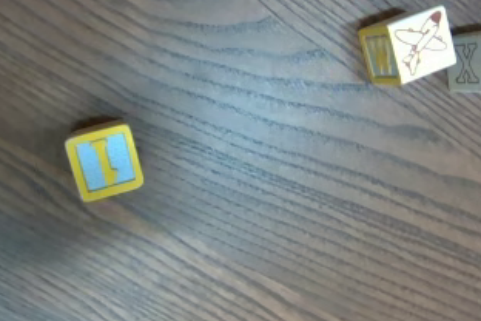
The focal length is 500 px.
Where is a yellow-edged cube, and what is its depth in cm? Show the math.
Position in the image: (406, 45)
Endpoints: (399, 15), (416, 78)
Size in the image = sqrt((416 - 399)^2 + (78 - 15)^2) = 65 px
Real size: about 3.1 cm
Distance = focal length * real size / size in the image = 500 * 3.1 / 65 = 23.8 cm
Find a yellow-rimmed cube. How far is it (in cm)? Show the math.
Position in the image: (100, 152)
Endpoints: (94, 127), (114, 194)
Size in the image = sqrt((114 - 94)^2 + (194 - 127)^2) = 70 px
Real size: about 3.1 cm
Distance = focal length * real size / size in the image = 500 * 3.1 / 70 = 22.1 cm
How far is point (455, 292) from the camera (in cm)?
30.2
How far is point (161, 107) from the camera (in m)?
0.256
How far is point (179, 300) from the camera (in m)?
0.277
